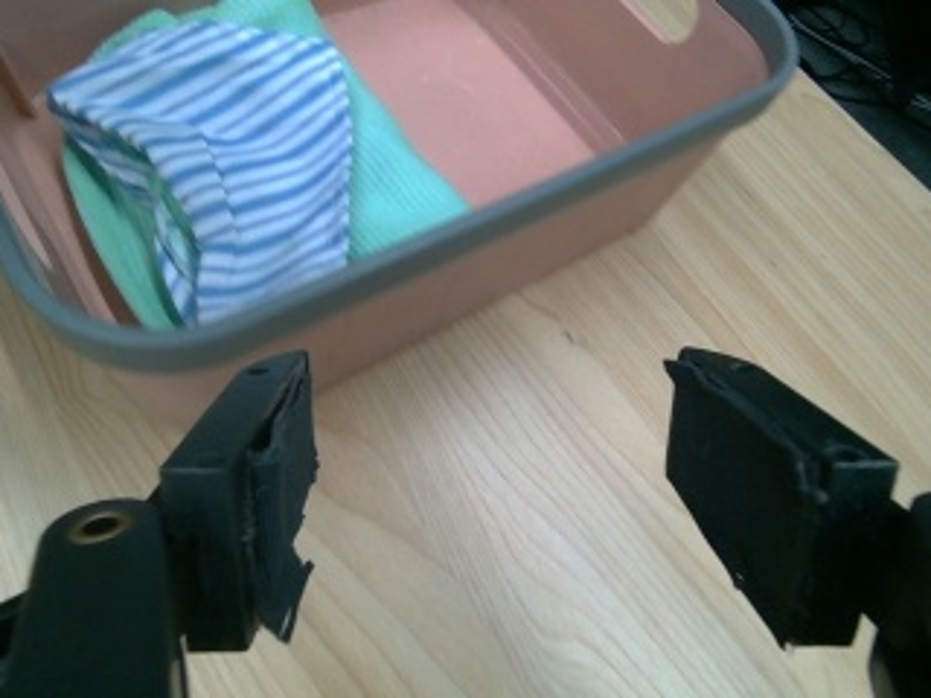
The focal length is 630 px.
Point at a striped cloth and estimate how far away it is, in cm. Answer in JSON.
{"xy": [205, 111], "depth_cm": 24.6}
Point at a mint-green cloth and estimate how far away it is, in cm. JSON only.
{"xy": [402, 199], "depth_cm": 24.1}
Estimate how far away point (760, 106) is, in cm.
21.8
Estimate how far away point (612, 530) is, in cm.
22.9
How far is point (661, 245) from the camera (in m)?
0.294
